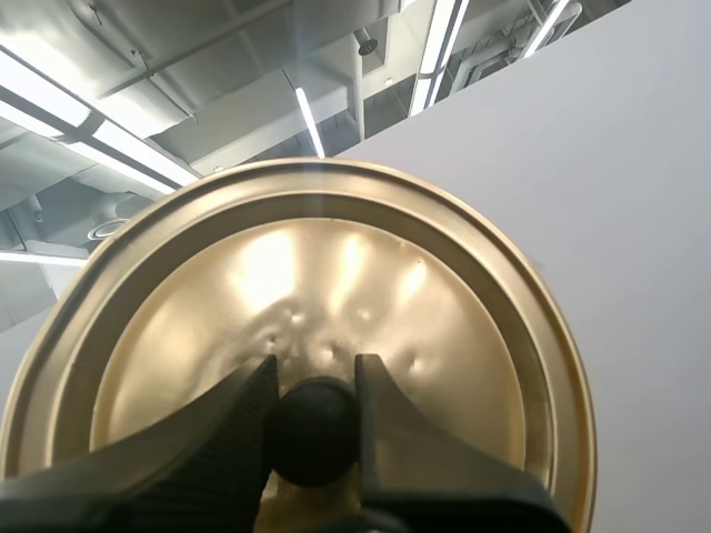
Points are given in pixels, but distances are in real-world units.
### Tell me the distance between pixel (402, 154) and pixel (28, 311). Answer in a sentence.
They're about 4.22 m apart.

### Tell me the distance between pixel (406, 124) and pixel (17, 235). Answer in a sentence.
They're about 3.43 m apart.

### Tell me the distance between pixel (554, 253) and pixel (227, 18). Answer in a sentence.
They're about 1.91 m apart.

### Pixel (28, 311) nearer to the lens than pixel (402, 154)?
nope

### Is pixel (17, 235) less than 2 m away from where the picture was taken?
nope

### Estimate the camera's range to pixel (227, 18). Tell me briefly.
1.80 m, roughly.

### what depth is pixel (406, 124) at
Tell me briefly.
About 0.37 m from the camera.

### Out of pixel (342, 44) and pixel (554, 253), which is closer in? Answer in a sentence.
Pixel (554, 253) is nearer the lens.

